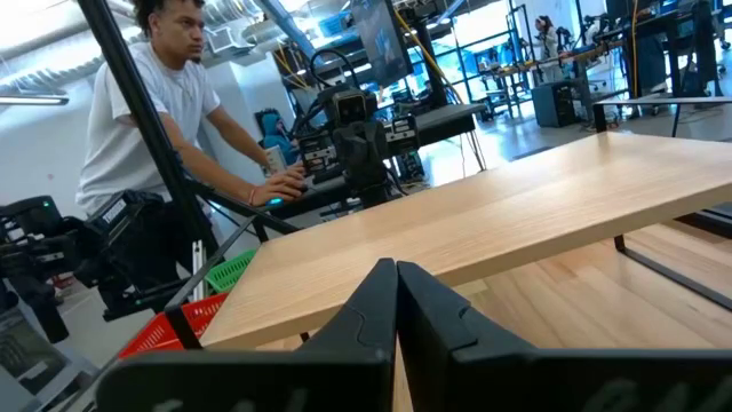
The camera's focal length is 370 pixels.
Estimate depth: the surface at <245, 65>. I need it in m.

4.189

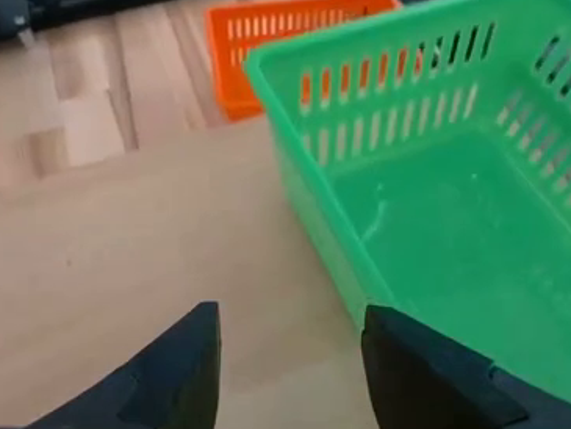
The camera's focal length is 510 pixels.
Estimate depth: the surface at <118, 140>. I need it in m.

0.406

